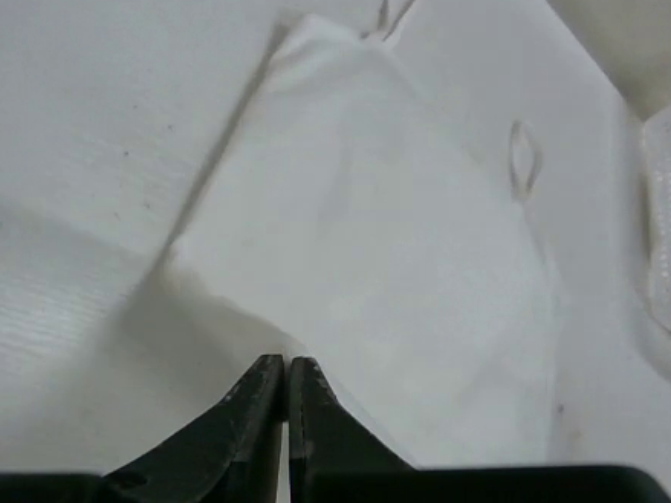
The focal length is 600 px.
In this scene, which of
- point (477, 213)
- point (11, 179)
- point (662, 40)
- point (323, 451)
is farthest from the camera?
point (662, 40)

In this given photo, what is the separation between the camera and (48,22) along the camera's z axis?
253 mm

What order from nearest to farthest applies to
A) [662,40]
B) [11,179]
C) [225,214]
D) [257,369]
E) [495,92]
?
[257,369] → [11,179] → [225,214] → [495,92] → [662,40]

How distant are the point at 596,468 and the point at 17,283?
0.23m

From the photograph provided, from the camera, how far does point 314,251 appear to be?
1.088 feet

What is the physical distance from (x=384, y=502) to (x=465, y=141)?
46.1cm

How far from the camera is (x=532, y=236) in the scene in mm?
519

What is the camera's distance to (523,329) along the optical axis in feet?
1.56

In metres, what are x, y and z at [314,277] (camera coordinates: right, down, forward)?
(-0.012, 0.015, 0.327)

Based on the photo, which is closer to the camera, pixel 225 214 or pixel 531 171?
pixel 225 214

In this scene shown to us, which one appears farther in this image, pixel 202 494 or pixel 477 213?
pixel 477 213

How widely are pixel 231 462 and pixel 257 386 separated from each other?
0.04m

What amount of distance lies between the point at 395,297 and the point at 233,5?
0.19 m

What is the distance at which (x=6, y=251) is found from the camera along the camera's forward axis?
21.8cm

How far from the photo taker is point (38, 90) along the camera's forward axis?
24.2 cm

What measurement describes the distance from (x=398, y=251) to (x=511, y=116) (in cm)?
22.2

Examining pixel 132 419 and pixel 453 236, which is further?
pixel 453 236

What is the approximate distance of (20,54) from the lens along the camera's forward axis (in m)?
0.24

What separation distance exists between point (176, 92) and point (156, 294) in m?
0.10

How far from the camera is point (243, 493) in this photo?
8.1 cm

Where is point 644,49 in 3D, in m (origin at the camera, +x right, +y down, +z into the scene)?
(0.361, -0.235, 0.737)

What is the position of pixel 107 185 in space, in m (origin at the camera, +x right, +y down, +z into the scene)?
(-0.098, -0.028, 0.254)

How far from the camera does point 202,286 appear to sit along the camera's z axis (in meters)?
0.28
